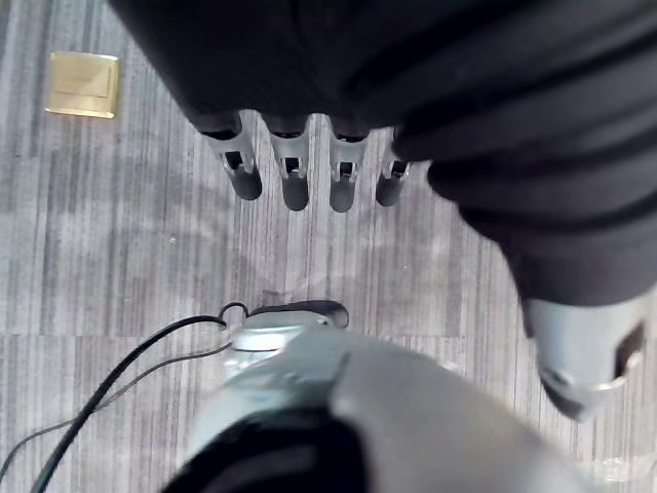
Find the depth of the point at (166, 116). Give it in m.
0.524

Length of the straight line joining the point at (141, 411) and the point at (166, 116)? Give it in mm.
490

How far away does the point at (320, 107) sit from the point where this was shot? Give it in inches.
3.0

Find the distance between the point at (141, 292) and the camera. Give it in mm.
530

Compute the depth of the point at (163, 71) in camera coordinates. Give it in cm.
7.7

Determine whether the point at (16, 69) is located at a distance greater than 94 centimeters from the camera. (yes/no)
No.

